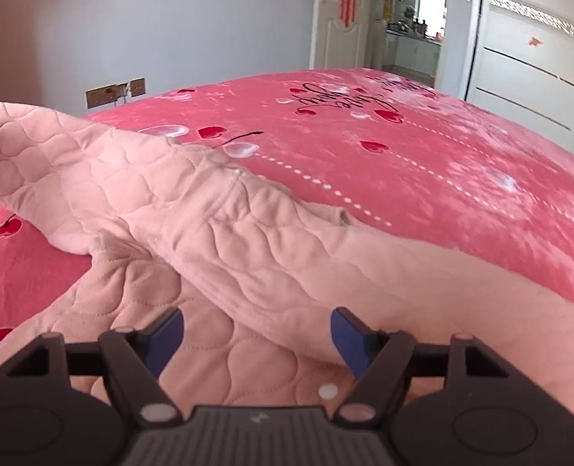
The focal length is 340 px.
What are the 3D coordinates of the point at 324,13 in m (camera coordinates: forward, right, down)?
(2.040, 0.295, -1.569)

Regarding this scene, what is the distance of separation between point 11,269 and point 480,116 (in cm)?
127.1

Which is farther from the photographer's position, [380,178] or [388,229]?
[380,178]

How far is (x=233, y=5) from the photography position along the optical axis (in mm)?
1545

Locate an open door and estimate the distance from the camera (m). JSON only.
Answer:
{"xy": [340, 42], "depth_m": 2.315}

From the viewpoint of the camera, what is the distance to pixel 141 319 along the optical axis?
8.25 inches

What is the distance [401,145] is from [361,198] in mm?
234

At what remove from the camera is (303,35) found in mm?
2050

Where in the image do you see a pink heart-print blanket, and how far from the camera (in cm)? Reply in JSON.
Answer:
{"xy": [442, 170], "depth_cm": 51.5}

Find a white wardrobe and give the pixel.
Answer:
(541, 53)

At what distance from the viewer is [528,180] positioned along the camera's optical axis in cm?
55.4

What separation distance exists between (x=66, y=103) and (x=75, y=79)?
112mm

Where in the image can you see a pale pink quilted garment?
(215,225)

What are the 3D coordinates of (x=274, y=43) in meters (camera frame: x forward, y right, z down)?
(1.906, -0.064, -1.207)

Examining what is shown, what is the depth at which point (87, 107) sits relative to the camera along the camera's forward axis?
121.2 cm

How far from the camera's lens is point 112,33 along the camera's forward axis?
1.126 meters

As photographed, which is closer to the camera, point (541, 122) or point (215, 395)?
point (215, 395)

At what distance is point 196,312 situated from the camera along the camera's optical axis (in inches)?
8.85

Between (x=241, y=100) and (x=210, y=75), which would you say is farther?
(x=210, y=75)

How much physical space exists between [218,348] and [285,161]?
1.047 ft
